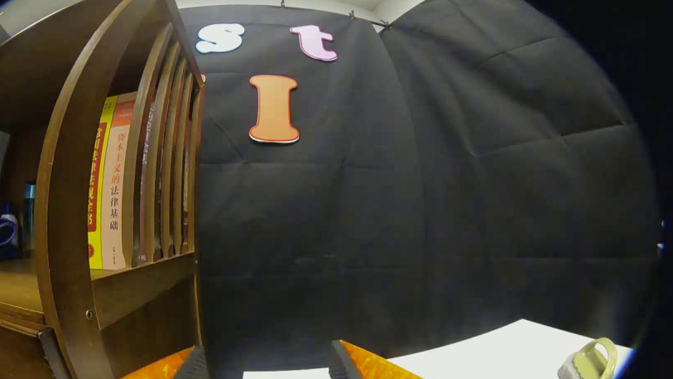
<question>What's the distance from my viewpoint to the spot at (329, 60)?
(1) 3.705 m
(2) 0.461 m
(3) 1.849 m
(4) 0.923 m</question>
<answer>(4) 0.923 m</answer>
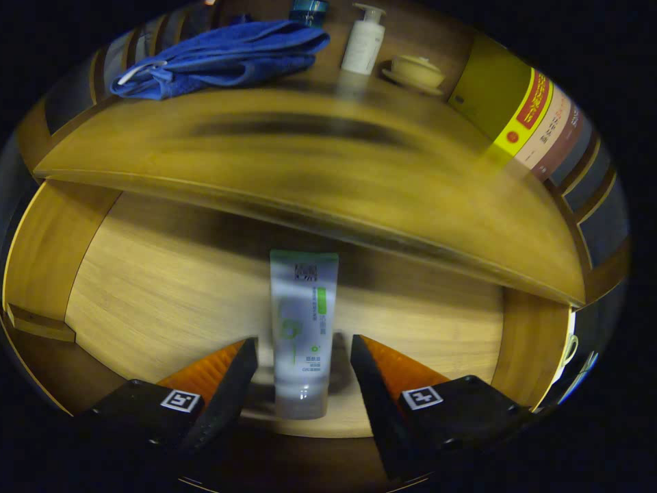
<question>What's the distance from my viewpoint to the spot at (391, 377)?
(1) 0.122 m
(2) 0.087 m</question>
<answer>(2) 0.087 m</answer>
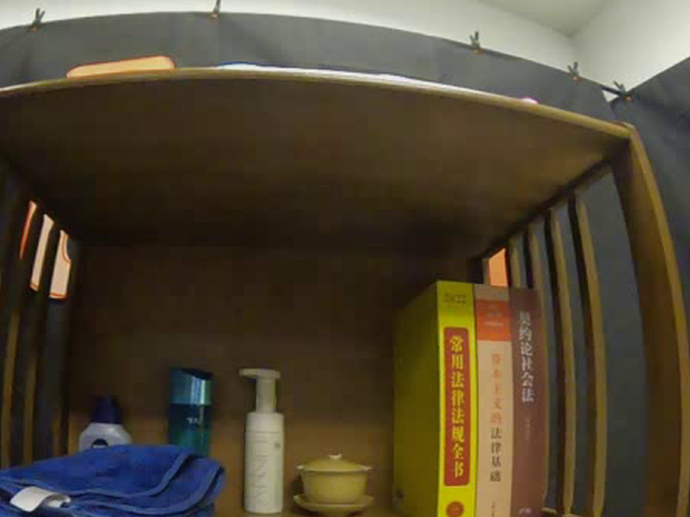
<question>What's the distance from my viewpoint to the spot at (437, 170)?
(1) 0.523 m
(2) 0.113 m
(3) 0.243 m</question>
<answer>(1) 0.523 m</answer>
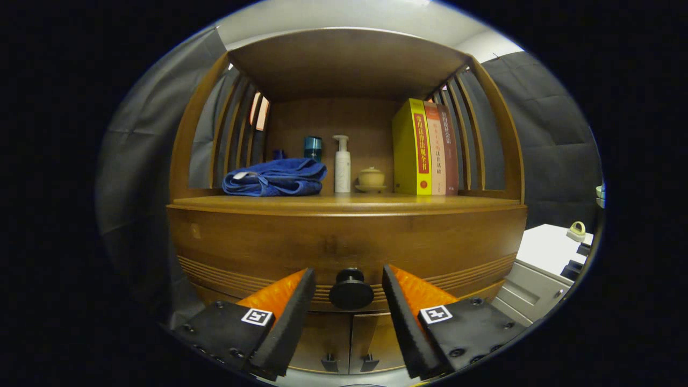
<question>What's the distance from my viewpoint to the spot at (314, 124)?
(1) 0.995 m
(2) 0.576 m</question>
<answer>(2) 0.576 m</answer>
